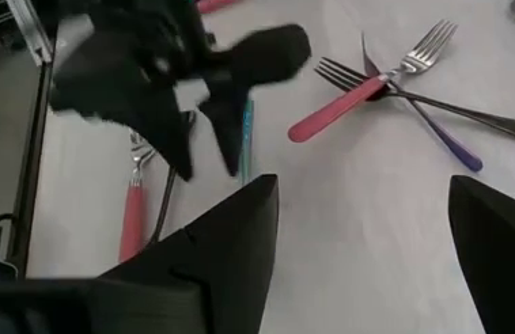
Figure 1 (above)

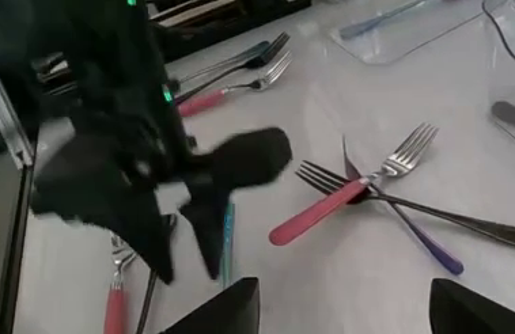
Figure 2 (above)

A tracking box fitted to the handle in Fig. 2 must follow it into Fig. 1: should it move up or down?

up

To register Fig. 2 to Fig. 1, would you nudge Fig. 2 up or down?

up

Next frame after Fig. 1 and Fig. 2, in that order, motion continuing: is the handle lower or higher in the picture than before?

lower

